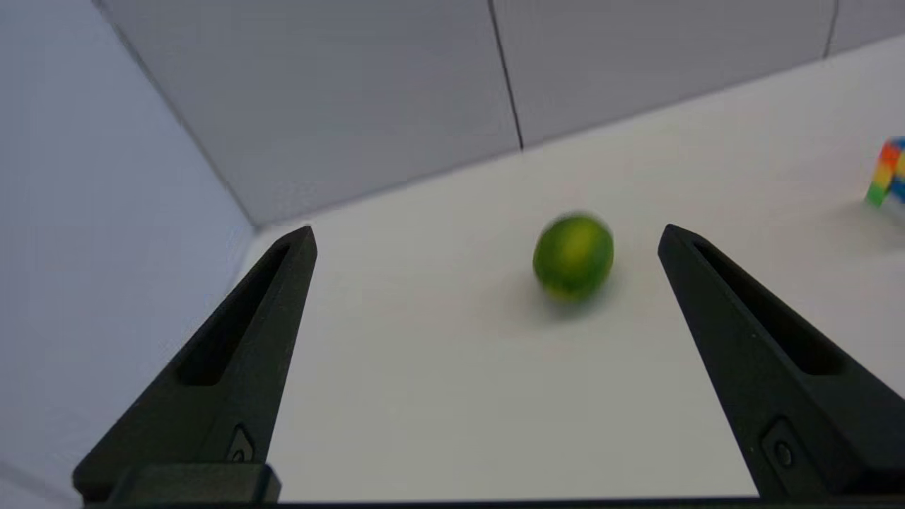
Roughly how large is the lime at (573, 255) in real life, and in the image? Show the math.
Physical span ≈ 7.2 cm
Edges: (547, 291), (599, 221)
Span in pixels = √((599 - 547)² + (291 - 221)²) = 87 px
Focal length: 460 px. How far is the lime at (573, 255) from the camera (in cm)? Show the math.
Depth = focal length × physical span / span in pixels = 460 × 7.2 / 87 = 38.1 cm
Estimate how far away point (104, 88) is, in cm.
45.2
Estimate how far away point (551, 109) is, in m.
0.600
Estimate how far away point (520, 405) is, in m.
0.339
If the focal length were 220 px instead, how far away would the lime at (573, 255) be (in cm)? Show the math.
Depth = focal length × physical span / span in pixels = 220 × 7.2 / 87 = 18.2 cm
